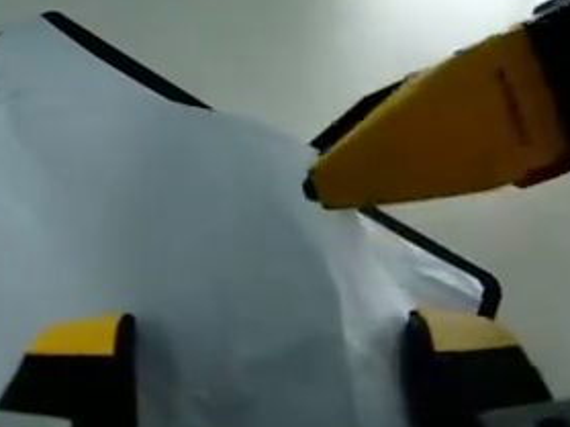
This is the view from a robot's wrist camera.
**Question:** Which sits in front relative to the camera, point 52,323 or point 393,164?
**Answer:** point 393,164

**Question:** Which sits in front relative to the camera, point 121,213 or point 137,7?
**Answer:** point 121,213

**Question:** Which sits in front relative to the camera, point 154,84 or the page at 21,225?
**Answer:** the page at 21,225

